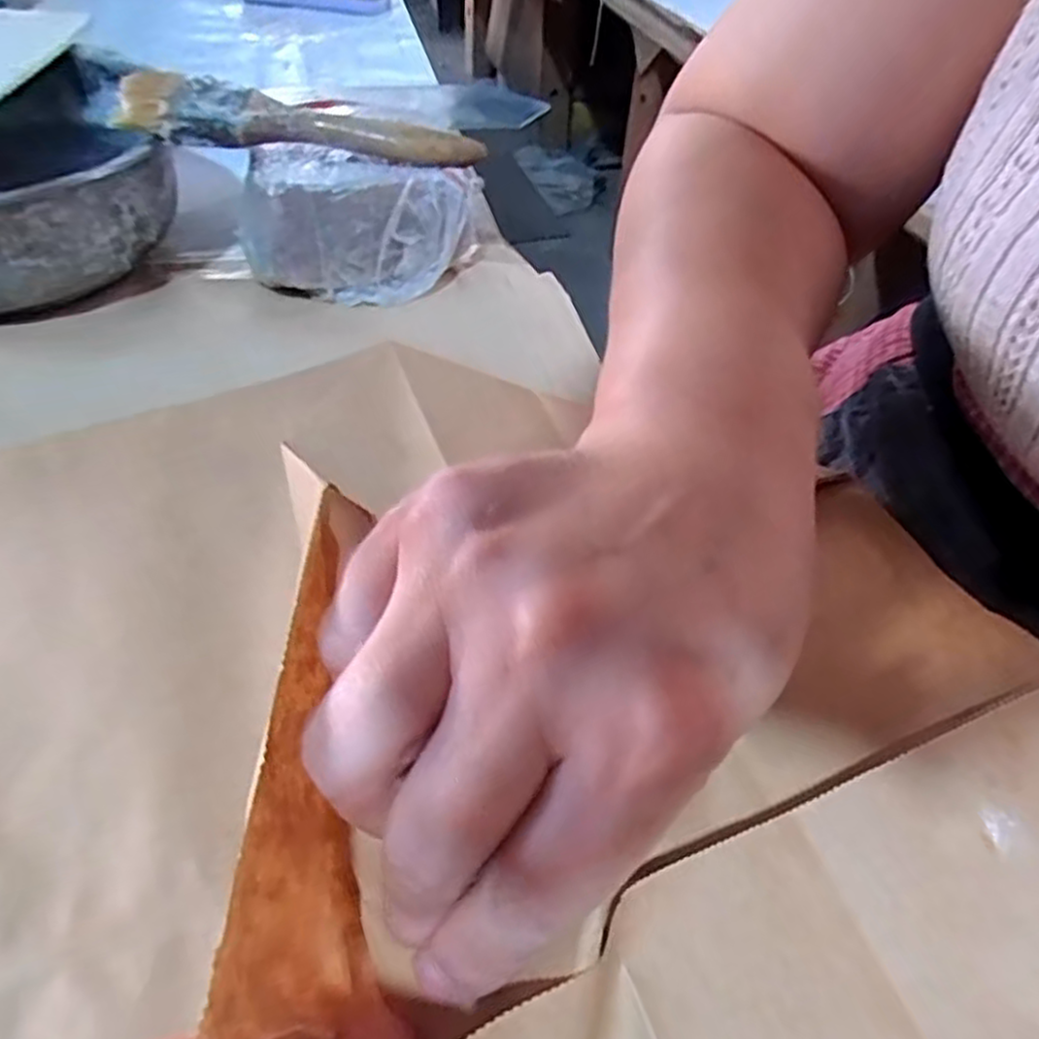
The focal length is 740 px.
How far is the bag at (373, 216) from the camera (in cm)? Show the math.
Opposite edges: (239, 207), (476, 242)
True size ≈ 13.2 cm
Size in pixels = sqrt((476 - 239)^2 + (242 - 207)^2) = 240 px
Depth = focal length * true size / size in pixels = 740 * 13.2 / 240 = 40.7 cm
